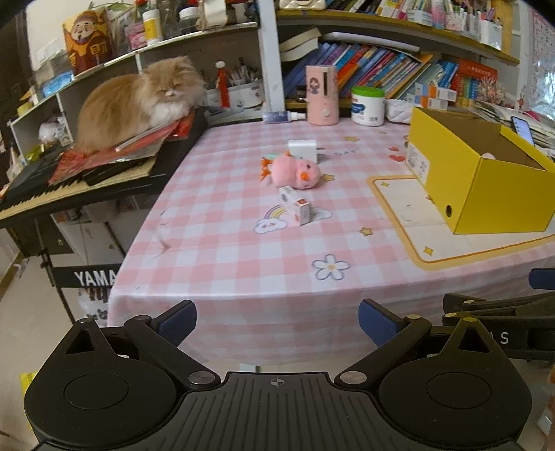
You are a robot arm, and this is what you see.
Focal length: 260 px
The difference in camera distance, the white tub located at [367, 106] minus the small white carton located at [297, 204], is 27.1 centimetres.
Straight-line distance, the fluffy orange cat located at [138, 101] to the white tub located at [367, 106]: 61.3 centimetres.
The pink canister located at [322, 94] is at a depth of 59.4 centimetres.
The segment joining the keyboard located at [70, 181] and the pink checked tablecloth located at [224, 257] has a length of 59.3 centimetres.
Of the pink checked tablecloth located at [224, 257] and the pink plush chick located at [294, 171], nearest the camera position is the pink checked tablecloth.
Looking through the camera, the spot at [471, 120] is about 37.9 centimetres away.
